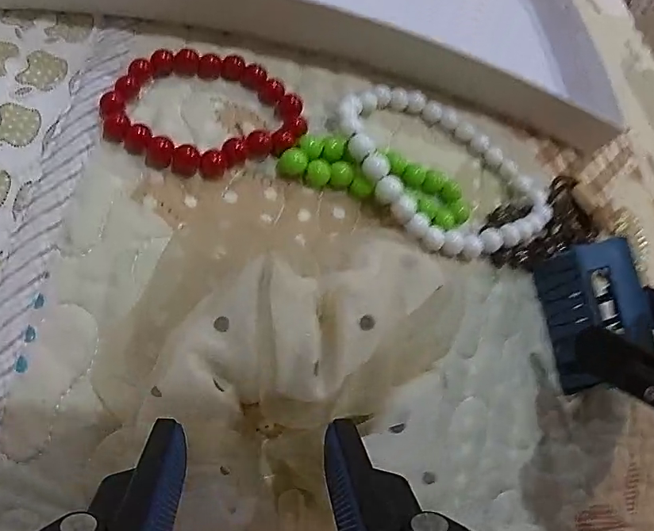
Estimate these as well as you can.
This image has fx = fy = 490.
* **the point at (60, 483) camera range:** 4.4 in
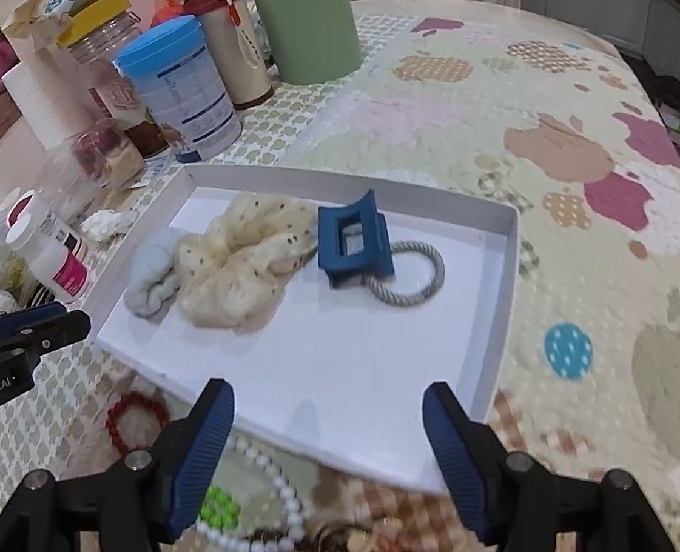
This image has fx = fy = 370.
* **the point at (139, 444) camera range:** 9.3 in
